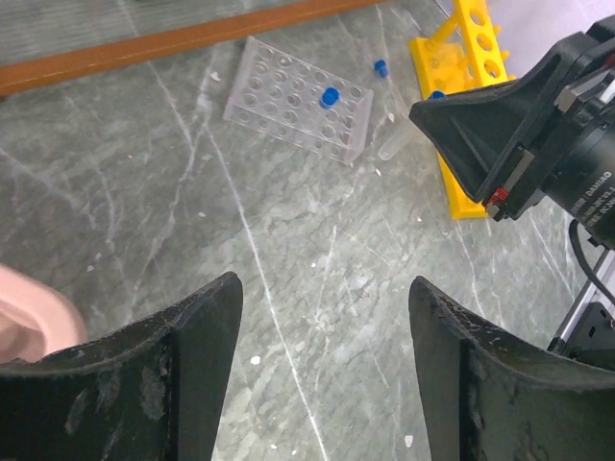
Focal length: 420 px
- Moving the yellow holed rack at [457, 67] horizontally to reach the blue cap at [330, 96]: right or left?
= left
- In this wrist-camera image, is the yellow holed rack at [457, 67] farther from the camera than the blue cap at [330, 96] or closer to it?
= farther
